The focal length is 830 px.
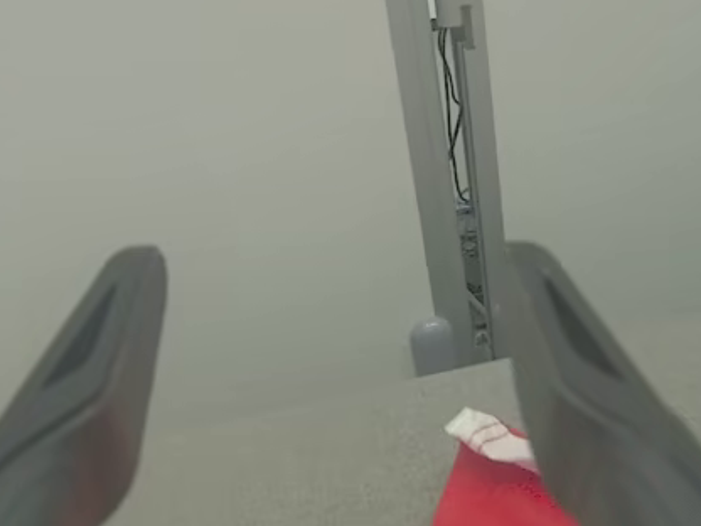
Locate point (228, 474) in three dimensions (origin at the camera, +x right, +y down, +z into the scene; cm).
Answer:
(-5.7, 9.8, 39.7)

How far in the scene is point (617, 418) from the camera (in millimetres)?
78

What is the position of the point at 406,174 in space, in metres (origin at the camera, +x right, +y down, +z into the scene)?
(0.046, -0.073, 0.668)

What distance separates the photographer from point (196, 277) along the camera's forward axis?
68.5 centimetres

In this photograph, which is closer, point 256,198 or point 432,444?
point 432,444

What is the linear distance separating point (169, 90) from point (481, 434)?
15.49 inches

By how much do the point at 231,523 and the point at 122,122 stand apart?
1.187ft

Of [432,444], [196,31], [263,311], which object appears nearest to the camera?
[432,444]

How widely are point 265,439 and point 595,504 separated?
0.352m

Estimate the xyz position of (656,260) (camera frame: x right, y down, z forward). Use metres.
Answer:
(0.269, -0.004, 0.731)

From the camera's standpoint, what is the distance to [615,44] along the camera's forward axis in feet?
2.112

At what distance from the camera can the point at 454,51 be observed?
638mm

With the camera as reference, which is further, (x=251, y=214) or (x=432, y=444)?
(x=251, y=214)

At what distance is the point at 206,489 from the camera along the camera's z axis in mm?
387

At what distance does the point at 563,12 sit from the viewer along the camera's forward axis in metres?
0.630

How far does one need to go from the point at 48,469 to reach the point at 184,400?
2.229ft

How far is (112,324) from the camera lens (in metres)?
0.088

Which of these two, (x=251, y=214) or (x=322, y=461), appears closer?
(x=322, y=461)

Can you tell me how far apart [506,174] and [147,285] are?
0.613 metres

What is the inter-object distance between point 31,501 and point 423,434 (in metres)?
0.337

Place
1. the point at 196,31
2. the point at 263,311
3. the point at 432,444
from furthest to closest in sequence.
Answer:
the point at 263,311 → the point at 196,31 → the point at 432,444

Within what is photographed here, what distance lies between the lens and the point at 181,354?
2.328ft

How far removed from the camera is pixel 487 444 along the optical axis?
1.096ft
